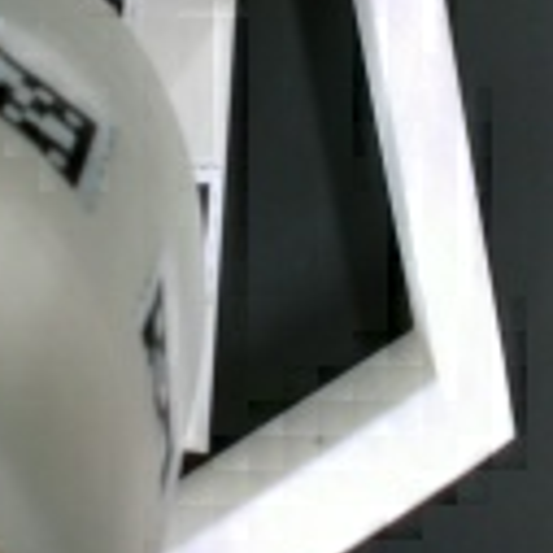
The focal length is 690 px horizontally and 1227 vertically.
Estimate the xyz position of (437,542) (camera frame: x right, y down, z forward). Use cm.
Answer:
(5.8, 5.4, 24.9)

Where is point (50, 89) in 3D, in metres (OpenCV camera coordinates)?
(-0.040, -0.019, 0.122)

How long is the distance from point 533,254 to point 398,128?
69mm

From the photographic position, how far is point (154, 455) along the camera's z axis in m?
0.120

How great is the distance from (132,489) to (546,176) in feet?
0.565

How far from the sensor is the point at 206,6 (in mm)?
210

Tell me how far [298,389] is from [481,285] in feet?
0.217

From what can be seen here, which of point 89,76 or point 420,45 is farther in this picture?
point 420,45

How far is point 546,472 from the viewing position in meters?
0.248

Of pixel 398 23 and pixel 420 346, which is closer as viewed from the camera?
pixel 398 23

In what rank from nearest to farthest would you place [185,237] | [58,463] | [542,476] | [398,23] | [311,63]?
[58,463] → [185,237] → [398,23] → [311,63] → [542,476]

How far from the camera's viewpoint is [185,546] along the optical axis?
20.9 cm

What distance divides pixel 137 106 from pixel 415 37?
0.089 meters

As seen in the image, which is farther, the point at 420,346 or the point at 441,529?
the point at 441,529

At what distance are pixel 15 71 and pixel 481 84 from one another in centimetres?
15.7

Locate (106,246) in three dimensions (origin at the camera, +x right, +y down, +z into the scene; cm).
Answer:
(-2.8, -0.3, 11.4)

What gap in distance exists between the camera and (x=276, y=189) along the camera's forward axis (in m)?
0.228

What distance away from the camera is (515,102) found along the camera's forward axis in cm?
22.9

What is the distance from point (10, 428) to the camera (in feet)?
0.297

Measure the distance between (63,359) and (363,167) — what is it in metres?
0.145

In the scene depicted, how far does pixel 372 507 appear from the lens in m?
0.212

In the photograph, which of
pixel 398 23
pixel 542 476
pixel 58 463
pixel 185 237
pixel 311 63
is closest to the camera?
pixel 58 463

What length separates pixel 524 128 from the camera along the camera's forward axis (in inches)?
9.06
